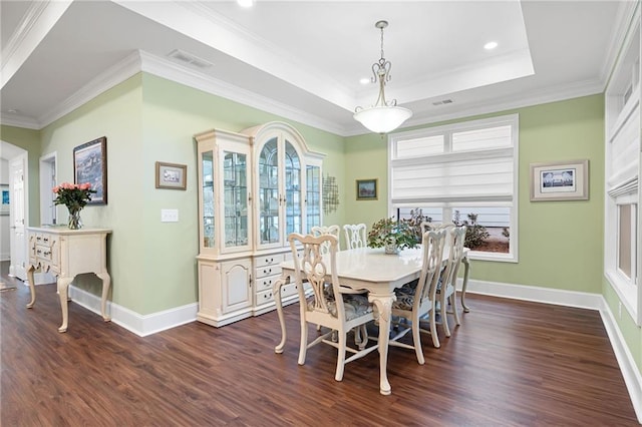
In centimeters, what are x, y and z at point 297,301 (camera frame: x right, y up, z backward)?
(-31, -117, -442)

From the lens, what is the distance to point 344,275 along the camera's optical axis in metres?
2.44

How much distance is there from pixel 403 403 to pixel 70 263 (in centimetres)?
344

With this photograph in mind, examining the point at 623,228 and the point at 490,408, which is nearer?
the point at 490,408

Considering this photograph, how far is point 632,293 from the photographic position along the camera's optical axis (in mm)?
2582

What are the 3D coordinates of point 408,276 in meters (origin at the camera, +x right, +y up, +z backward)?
(0.67, -0.48, -2.52)

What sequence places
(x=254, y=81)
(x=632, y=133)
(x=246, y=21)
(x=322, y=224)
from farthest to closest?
(x=322, y=224), (x=254, y=81), (x=246, y=21), (x=632, y=133)

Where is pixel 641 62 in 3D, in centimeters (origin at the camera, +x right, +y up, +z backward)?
(171, 80, -176)

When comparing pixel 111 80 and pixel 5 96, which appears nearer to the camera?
pixel 111 80

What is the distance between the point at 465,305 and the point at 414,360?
1817mm

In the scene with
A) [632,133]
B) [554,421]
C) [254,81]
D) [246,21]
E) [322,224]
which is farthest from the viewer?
[322,224]

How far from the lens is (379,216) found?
577 centimetres

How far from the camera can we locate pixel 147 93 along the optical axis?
128 inches

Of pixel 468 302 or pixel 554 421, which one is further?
pixel 468 302

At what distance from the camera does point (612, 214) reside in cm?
361

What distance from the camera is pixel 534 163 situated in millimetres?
4363

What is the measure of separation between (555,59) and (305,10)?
258cm

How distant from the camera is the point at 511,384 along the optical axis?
90.8 inches

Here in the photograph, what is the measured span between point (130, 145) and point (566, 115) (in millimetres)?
5104

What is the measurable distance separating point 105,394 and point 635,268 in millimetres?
4042

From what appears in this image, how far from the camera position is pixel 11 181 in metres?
5.83

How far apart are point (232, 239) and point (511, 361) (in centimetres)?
288

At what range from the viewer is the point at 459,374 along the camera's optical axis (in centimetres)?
245
